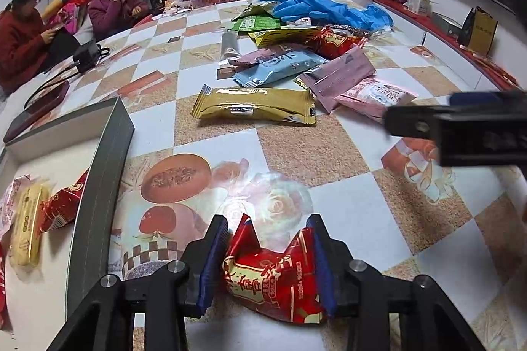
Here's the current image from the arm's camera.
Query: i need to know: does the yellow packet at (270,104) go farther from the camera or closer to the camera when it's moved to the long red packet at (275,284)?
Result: closer
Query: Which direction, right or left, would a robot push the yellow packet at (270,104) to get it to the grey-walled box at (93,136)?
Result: left
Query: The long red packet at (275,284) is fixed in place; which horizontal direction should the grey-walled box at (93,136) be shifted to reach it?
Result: right
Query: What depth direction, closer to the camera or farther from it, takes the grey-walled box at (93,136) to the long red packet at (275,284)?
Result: closer
